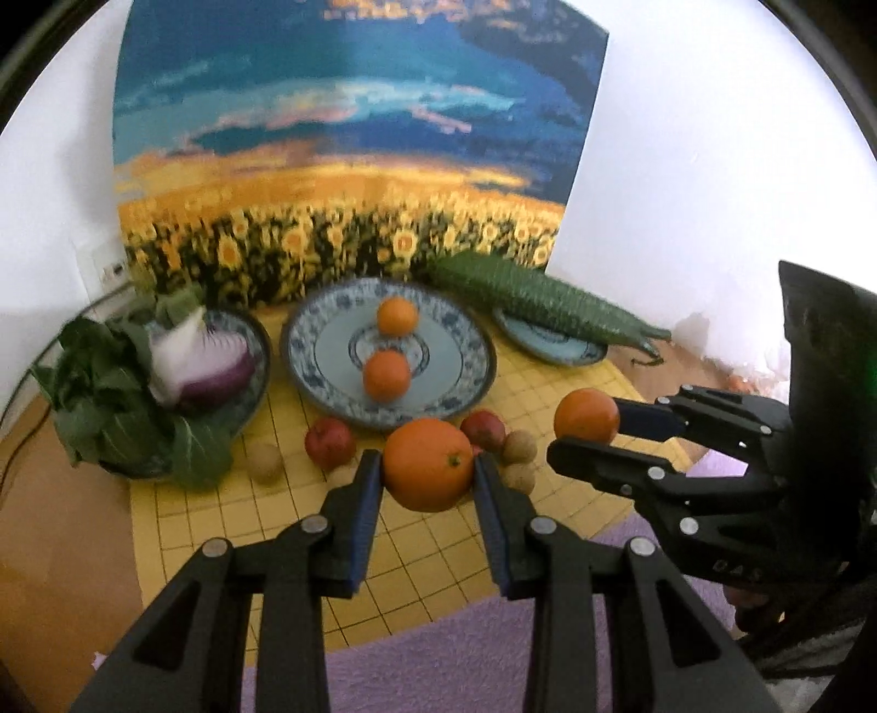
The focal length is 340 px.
When the orange @ (427, 454) and the blue-patterned plate @ (327, 343) are compared by distance to the camera, the closer is the orange.
The physical width of the orange @ (427, 454) comes out to 31mm.
The z-distance from the camera to the sunflower painting @ (300, 147) is 218mm.
